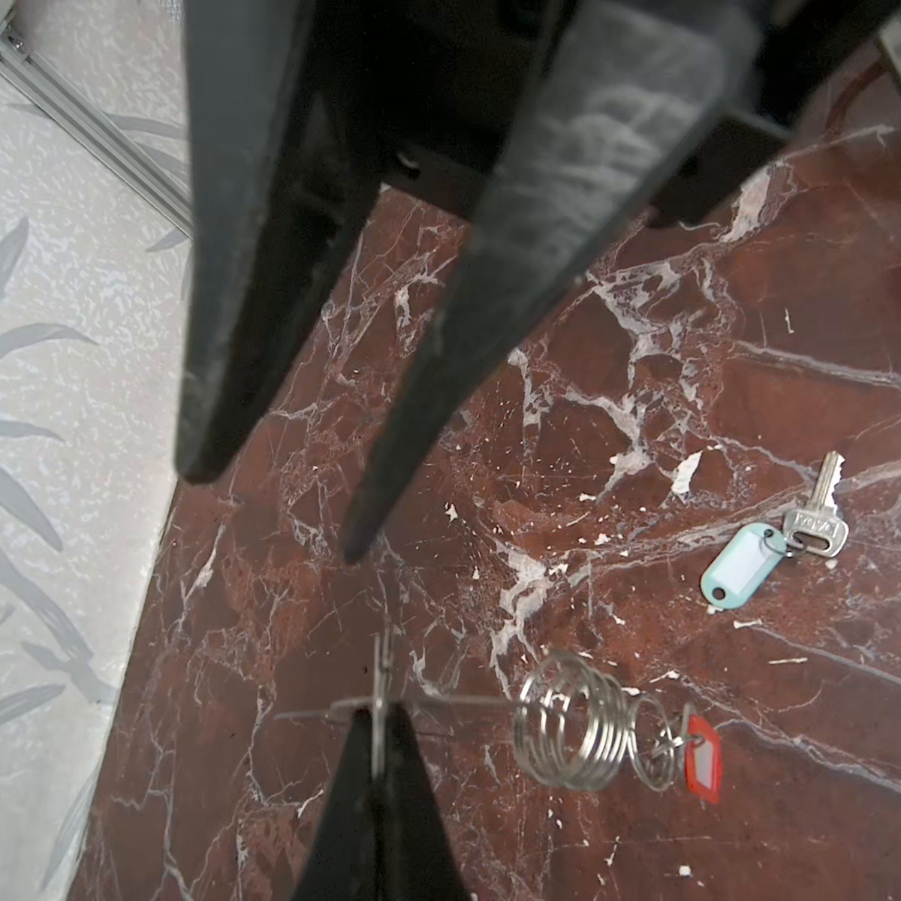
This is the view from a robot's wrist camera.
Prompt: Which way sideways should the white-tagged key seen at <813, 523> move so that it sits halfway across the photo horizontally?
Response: Left

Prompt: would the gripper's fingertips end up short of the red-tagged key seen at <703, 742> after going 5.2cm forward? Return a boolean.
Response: True

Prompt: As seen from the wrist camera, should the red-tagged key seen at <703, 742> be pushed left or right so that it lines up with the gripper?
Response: Left

